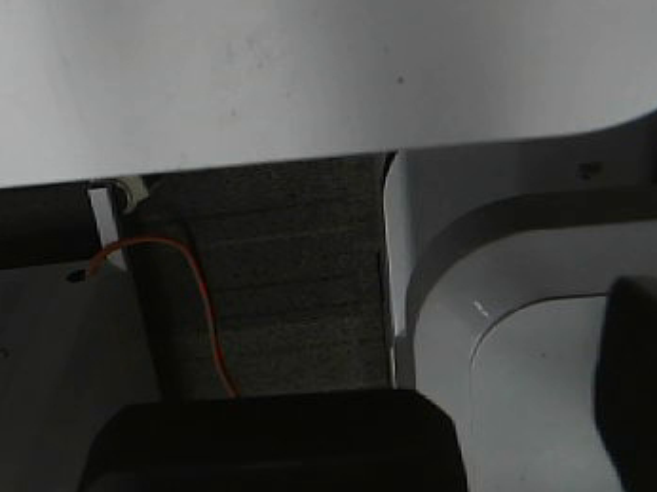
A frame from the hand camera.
The picture puts the spot at 223,285 at a depth of 1.45 m.
The distance between the lens and the spot at 642,312 is 0.12 m.
distance from the spot at 642,312 to the spot at 268,217 is roughly 1.28 m
The spot at 206,196 is at a depth of 1.38 m.
Of the spot at 280,206 and the spot at 549,422, the camera is farther from the spot at 280,206.
Straight-line distance, the spot at 206,196 to the spot at 223,285: 0.15 m.
